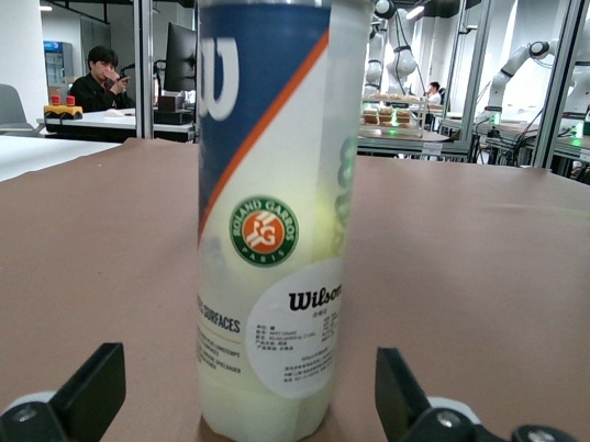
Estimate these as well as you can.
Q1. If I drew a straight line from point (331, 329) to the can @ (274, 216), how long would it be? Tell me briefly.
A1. I'd say 7.0 cm.

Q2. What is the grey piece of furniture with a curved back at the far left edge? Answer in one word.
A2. Chair

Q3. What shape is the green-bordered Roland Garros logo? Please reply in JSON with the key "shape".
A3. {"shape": "circle"}

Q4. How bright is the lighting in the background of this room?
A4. The background is brightly lit, with some areas on the right looking washed out.

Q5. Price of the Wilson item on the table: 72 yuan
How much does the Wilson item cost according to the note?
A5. 72 yuan

